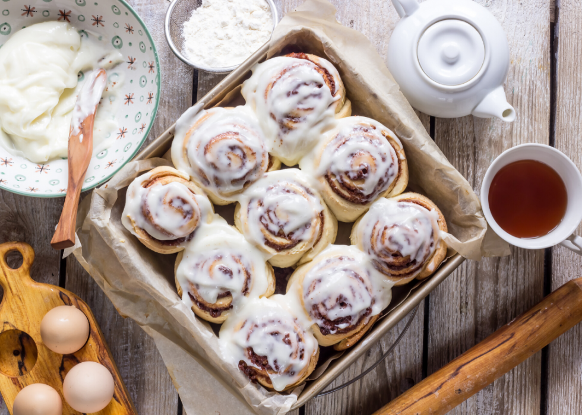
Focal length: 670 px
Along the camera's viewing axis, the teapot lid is 558 mm out.
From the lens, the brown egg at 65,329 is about 583 mm away.
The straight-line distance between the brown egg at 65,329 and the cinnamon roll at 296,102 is 281 mm.
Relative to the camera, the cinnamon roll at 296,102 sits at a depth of 554 mm.
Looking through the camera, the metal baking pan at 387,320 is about 566 mm away.
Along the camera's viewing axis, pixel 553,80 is 646 mm out.
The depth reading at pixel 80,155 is 574 mm.
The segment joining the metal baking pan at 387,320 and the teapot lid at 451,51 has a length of 231 mm.
